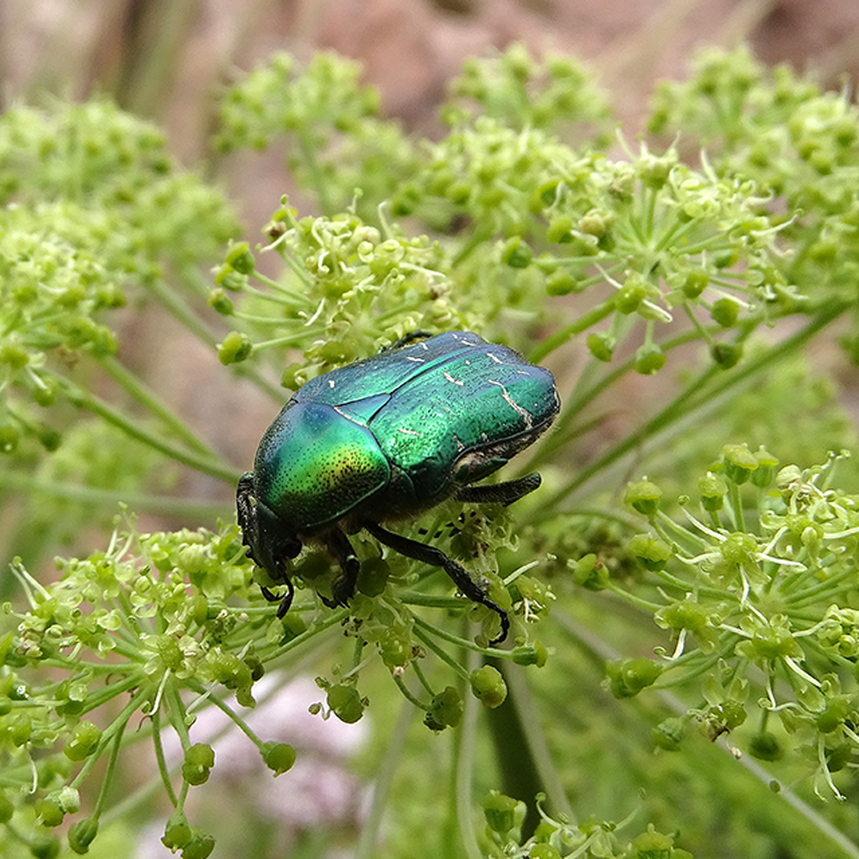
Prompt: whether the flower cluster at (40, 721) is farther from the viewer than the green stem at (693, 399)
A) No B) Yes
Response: A)

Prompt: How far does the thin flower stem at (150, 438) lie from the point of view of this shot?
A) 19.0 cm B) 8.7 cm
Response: B)

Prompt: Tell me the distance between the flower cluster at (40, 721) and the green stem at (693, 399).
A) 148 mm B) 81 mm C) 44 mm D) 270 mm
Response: C)

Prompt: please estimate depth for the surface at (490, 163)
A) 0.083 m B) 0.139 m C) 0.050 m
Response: A)

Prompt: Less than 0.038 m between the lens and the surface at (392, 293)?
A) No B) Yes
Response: A)

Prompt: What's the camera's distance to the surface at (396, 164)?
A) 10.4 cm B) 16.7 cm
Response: A)

